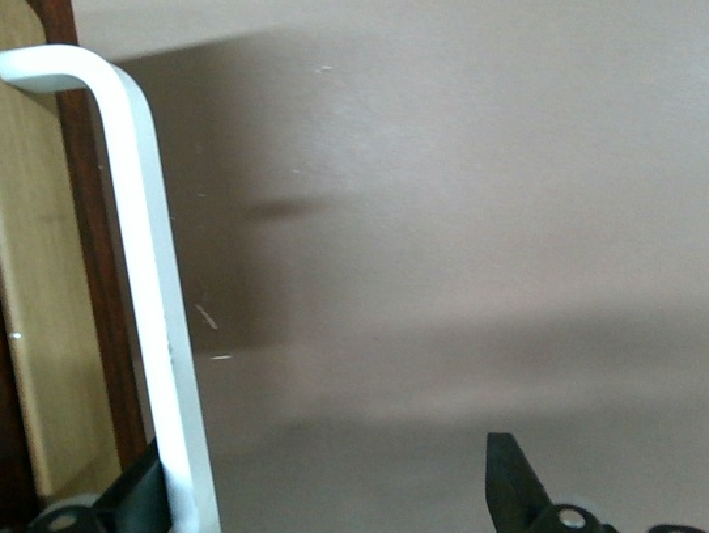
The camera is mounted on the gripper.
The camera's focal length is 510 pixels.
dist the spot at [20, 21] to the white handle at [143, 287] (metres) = 0.087
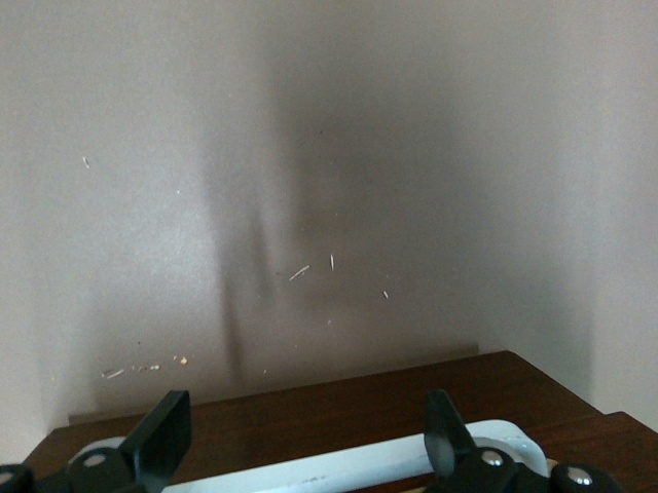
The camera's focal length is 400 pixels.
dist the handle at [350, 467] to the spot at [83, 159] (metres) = 0.230
